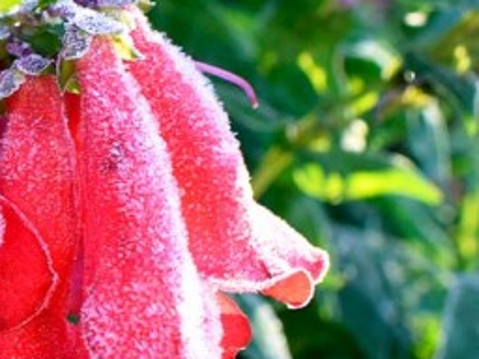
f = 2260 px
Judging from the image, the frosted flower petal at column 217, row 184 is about 0.030 metres long.
